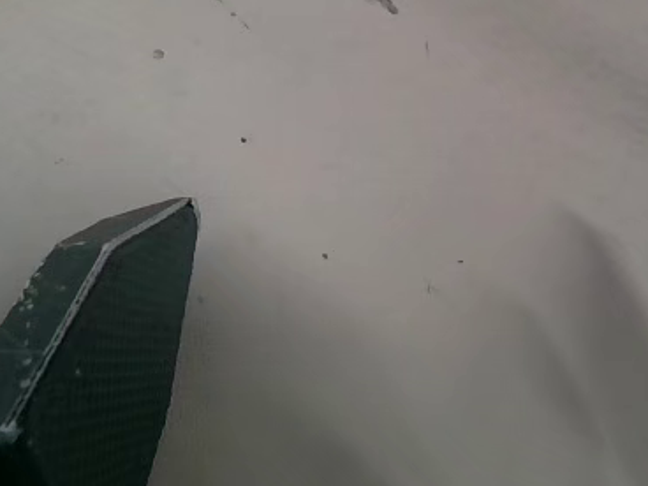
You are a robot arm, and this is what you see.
depth reading for the spot at (638, 122) - 15.0 centimeters
the spot at (564, 166) depth value - 13.9 centimeters
camera-to-spot at (354, 301) distance - 11.6 centimeters
